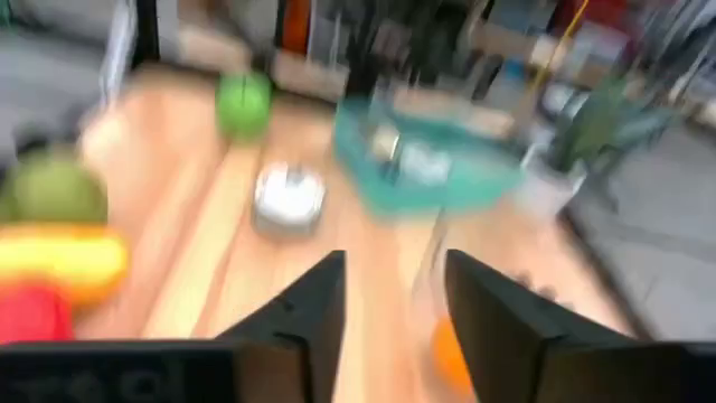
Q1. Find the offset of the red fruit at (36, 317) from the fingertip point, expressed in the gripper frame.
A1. Left by 22.6 cm, down by 10.0 cm and forward by 10.1 cm.

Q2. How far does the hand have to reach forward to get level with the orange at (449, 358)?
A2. 14.9 cm.

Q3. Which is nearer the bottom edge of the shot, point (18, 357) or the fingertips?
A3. Point (18, 357).

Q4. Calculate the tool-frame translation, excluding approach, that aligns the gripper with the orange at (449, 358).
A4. Right by 6.7 cm and down by 18.0 cm.

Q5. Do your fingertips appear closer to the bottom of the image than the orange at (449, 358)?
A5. No.

